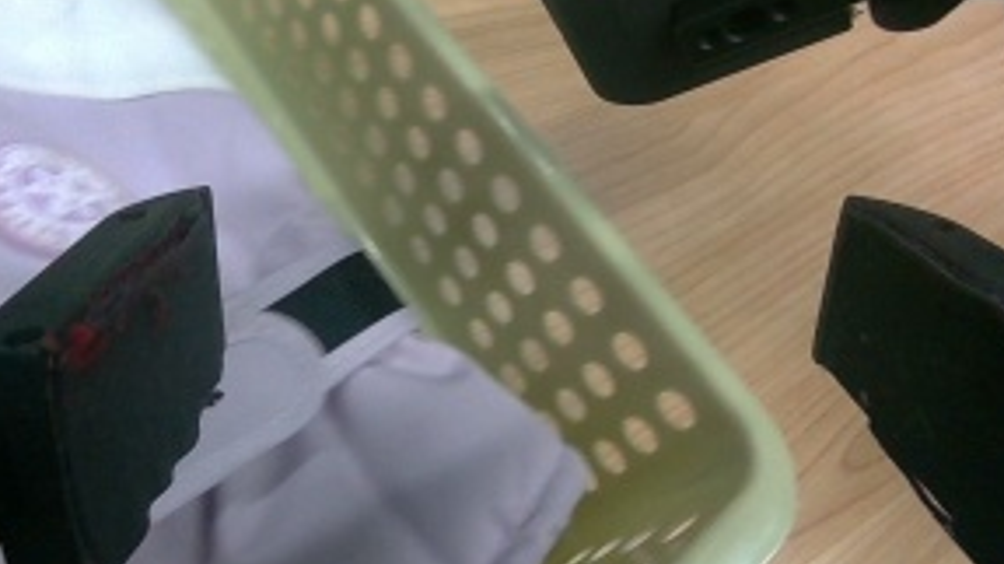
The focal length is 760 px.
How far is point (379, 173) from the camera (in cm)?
21.8
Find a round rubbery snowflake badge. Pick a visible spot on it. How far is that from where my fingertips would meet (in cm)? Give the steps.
Where the fingertips would meet: pixel (516, 261), depth: about 11.4 cm
Round rubbery snowflake badge: pixel (47, 194), depth: about 14.7 cm
Ahead = object depth - fingertip depth = 14.7 - 11.4 = 3.3 cm
Right of the fingertips: about -8.8 cm
Down from the fingertips: about -1.1 cm
Distance = sqrt(ahead^2 + right^2 + down^2) = sqrt(3.3^2 + (-8.8)^2 + (-1.1)^2) = 9.5 cm
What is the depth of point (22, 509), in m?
0.065
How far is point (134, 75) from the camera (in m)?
0.176
